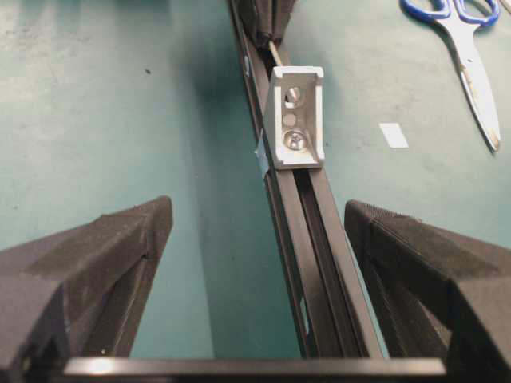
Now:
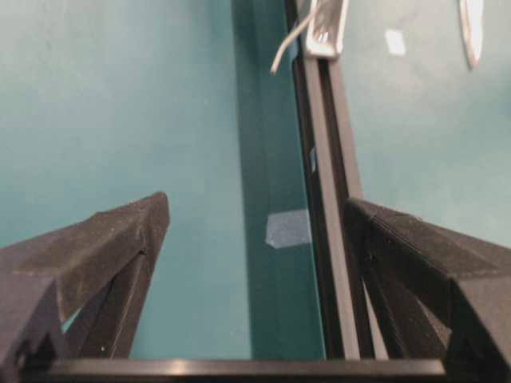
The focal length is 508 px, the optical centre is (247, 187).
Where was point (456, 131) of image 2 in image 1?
[492, 232]
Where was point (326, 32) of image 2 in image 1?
[301, 136]
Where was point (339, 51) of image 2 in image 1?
[322, 157]
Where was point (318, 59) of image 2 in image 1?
[294, 170]
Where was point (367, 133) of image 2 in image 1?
hidden
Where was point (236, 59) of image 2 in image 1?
[200, 182]
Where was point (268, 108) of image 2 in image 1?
[245, 239]
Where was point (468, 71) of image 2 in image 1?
[490, 156]
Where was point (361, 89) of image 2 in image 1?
[361, 197]
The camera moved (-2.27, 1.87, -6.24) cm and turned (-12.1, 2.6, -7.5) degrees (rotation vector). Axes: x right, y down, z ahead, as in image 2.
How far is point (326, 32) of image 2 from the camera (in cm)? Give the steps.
In image 1: (301, 136)
Lens distortion: small
Without the rotation = (301, 136) rotated by (12.1, -2.6, 7.5) degrees = (293, 31)
Shift in x = 293 - 326 = -33 px
Pixels from centre = 293 - 247 = 46 px
Depth = (focal length * move right - pixels from centre * move ahead) / shift = (508 * (-2.27) - 46 * (-6.24)) / (-33) = (-1153.16 - (-287.04)) / (-33) = -866.12 / (-33) = 26.2 cm
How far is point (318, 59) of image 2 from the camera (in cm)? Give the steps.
In image 1: (294, 170)
Lens distortion: small
Without the rotation = (294, 170) rotated by (12.1, -2.6, 7.5) degrees = (281, 66)
Shift in x = 281 - 318 = -37 px
Pixels from centre = 281 - 247 = 34 px
Depth = (focal length * move right - pixels from centre * move ahead) / shift = (508 * (-2.27) - 34 * (-6.24)) / (-37) = (-1153.16 - (-212.16)) / (-37) = -941 / (-37) = 25.4 cm
